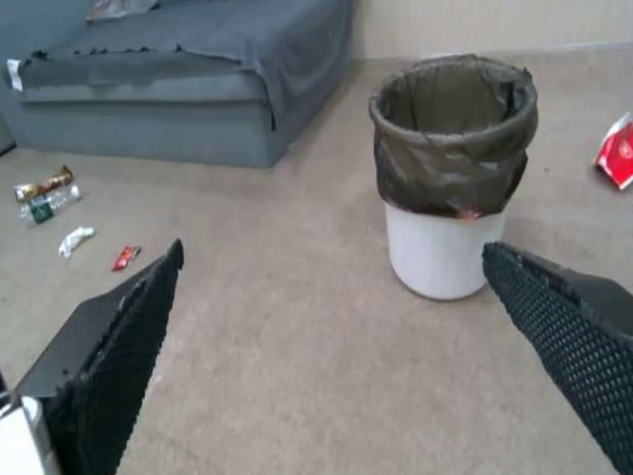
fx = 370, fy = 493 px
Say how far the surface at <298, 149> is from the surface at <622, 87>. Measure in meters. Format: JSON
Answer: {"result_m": 0.993}
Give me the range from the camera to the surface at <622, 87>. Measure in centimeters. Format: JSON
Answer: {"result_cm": 113.8}
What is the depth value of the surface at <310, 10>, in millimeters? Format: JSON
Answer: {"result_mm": 1215}
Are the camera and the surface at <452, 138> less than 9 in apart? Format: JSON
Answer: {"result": false}
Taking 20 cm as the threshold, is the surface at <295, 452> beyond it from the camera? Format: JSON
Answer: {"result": true}
